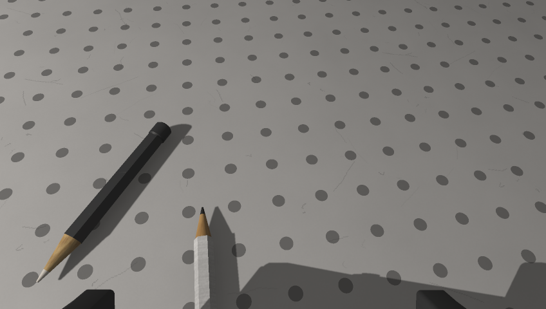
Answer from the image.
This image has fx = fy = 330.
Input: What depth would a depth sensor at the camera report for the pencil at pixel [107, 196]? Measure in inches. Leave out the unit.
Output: 6.4
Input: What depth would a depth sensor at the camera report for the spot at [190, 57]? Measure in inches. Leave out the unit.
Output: 9.4
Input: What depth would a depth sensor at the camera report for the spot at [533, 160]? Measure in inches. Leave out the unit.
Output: 7.7
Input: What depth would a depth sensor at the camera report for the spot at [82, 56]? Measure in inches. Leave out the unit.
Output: 9.2
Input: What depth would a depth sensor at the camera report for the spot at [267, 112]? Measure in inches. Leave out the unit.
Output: 8.3
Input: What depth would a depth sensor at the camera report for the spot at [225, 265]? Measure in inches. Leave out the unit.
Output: 6.1
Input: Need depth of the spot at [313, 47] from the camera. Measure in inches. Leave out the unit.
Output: 9.8
